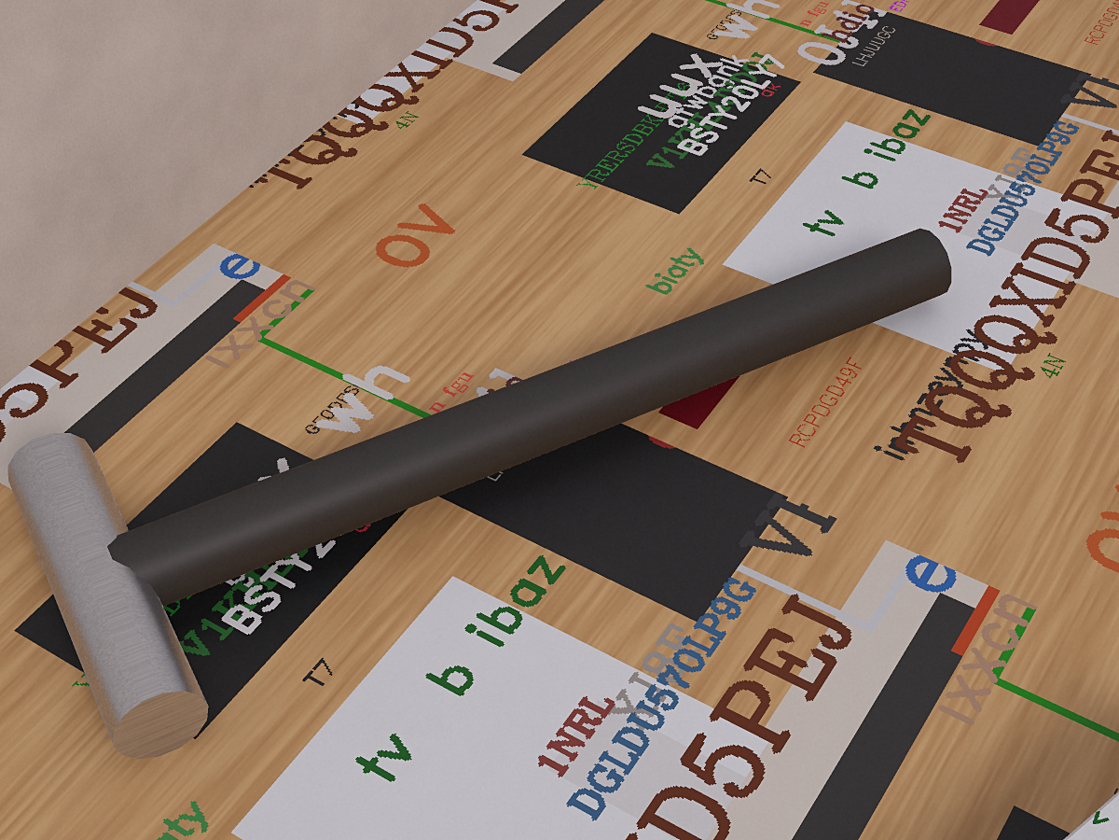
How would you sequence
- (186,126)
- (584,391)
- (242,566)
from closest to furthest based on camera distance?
(242,566) → (584,391) → (186,126)

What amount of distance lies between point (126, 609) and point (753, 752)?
18.0 centimetres

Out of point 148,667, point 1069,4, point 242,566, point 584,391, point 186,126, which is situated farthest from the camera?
point 1069,4

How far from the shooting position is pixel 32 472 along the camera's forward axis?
1.631 feet

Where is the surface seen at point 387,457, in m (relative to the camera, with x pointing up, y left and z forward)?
(-0.012, 0.053, 0.499)

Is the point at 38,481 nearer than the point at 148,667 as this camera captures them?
No

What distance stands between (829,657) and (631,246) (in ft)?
0.633

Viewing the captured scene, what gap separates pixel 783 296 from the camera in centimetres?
54.5

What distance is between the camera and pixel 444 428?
0.506 meters

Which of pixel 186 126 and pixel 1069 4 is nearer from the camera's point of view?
pixel 186 126

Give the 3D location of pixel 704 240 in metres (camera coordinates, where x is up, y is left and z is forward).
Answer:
(0.067, -0.054, 0.606)

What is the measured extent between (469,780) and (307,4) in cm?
31.8

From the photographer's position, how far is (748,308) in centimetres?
54.2

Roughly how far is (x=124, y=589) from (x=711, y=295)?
234mm

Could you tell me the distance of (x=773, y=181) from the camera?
0.630 metres

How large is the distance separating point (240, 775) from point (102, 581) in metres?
0.068

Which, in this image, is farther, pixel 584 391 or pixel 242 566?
pixel 584 391

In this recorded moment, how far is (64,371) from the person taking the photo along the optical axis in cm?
56.4

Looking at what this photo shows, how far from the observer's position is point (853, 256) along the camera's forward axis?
0.561 metres

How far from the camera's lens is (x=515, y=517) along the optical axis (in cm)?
51.4

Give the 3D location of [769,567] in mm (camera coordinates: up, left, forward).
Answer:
(-45, -64, 498)

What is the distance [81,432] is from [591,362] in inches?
6.76

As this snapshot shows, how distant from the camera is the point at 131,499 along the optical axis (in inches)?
20.55
